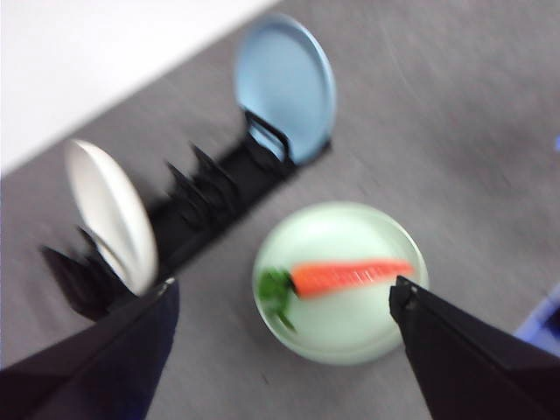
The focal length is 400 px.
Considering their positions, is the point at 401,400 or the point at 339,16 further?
the point at 339,16

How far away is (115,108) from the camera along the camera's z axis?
2.594 feet

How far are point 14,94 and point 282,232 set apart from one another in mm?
537

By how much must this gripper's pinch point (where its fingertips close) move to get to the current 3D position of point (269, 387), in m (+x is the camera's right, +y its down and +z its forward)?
(-0.018, 0.171, 0.313)

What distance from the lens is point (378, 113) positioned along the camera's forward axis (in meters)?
0.640

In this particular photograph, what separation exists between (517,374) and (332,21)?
0.844 m

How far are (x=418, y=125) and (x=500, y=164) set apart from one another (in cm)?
13.0

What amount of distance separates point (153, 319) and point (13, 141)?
78.9 centimetres

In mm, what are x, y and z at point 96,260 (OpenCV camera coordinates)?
(-265, 70, 558)

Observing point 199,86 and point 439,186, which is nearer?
point 439,186

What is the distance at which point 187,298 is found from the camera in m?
0.526

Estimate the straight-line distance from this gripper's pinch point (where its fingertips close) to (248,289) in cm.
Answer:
39.5

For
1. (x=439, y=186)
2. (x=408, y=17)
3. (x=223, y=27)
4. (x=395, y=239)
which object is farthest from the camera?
(x=223, y=27)

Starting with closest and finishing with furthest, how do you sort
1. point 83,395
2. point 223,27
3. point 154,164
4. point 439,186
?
point 83,395 < point 439,186 < point 154,164 < point 223,27

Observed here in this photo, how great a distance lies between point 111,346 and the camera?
3.49 inches

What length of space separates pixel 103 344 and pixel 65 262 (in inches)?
20.01

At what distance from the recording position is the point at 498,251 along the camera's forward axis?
479 mm

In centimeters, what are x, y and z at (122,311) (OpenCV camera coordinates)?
(-4.3, 2.6, 10.5)

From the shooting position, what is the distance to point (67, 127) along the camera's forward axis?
30.57 inches

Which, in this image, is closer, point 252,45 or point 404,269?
point 404,269

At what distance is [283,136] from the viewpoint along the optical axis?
0.552 metres

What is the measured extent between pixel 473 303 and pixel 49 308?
0.554 metres

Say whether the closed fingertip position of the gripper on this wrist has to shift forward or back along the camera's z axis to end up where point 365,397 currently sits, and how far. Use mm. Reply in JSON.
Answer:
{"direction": "forward", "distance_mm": 288}

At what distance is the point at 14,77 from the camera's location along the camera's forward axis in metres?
0.669

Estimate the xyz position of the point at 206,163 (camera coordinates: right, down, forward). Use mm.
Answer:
(-121, -71, 596)

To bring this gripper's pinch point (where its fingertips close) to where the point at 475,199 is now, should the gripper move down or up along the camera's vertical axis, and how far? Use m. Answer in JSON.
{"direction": "up", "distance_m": 0.041}

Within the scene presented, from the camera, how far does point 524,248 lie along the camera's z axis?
47.6cm
